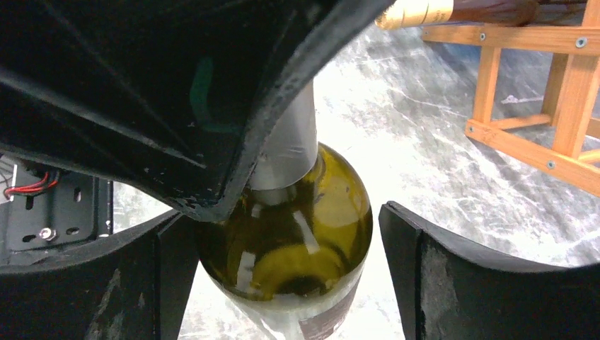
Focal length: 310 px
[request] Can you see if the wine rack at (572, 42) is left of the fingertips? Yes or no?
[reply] No
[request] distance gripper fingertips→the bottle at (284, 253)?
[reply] The straight-line distance between the gripper tips and the bottle at (284, 253) is 5.0 cm.
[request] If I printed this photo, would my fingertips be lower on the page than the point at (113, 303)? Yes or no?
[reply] No.
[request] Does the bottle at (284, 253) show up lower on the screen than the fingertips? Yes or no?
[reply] Yes.
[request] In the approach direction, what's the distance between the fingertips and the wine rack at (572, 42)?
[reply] For the fingertips to be even with the wine rack at (572, 42), the arm must advance 15.5 cm.
